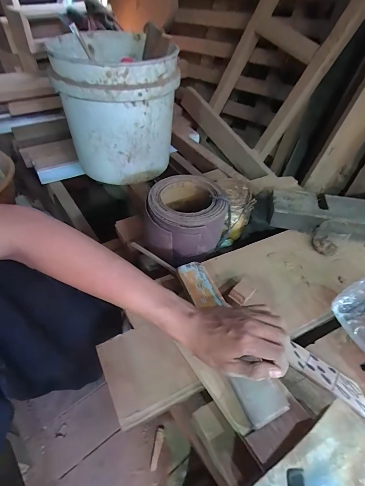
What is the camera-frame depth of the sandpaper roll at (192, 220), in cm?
59.9
